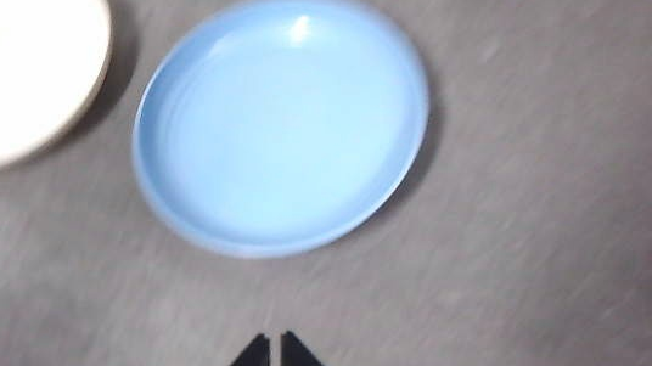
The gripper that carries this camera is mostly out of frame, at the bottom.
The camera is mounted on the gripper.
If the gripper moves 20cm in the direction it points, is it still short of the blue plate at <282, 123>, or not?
Yes.
